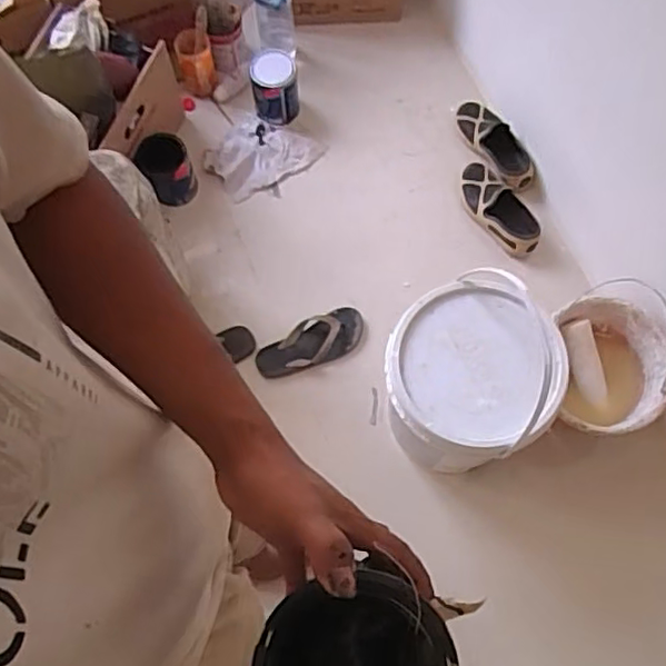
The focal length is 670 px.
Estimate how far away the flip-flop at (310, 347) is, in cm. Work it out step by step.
Opposite edges: (255, 362), (365, 324)
Physical size: about 26.0 cm
Size in the image = sqrt((365 - 255)^2 + (362 - 324)^2) = 116 px
Depth = focal length * physical size / size in the image = 670 * 26.0 / 116 = 150.2 cm
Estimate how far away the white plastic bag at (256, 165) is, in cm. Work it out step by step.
Opposite edges: (233, 200), (307, 137)
Physical size: about 24.0 cm
Size in the image = sqrt((307 - 233)^2 + (200 - 137)^2) = 97 px
Depth = focal length * physical size / size in the image = 670 * 24.0 / 97 = 165.8 cm
